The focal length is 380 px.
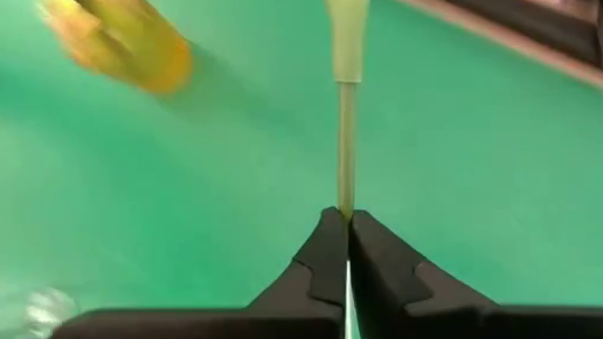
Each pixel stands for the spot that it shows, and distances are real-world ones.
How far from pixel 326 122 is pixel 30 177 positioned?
0.294 meters

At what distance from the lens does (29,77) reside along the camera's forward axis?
38.4cm

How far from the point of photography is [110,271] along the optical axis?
1.031 feet

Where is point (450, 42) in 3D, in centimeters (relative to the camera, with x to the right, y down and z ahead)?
(10.0, -8.5, 25.3)

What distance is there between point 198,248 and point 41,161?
0.639 feet

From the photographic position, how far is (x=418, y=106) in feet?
0.831

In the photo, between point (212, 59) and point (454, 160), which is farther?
point (212, 59)

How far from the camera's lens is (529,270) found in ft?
0.719

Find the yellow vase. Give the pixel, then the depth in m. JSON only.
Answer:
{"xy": [118, 29], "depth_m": 0.267}

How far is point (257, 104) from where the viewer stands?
293mm

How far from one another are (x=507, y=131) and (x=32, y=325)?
0.410 metres

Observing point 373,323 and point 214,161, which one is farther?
point 214,161

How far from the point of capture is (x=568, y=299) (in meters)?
0.211

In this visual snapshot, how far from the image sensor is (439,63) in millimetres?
253

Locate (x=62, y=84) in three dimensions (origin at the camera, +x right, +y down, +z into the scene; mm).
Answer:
(-233, -83, 367)

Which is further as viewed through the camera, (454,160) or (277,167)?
(277,167)

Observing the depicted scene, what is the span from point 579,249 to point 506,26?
143 millimetres

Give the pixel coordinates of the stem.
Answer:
[345,137]

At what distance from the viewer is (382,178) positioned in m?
0.254
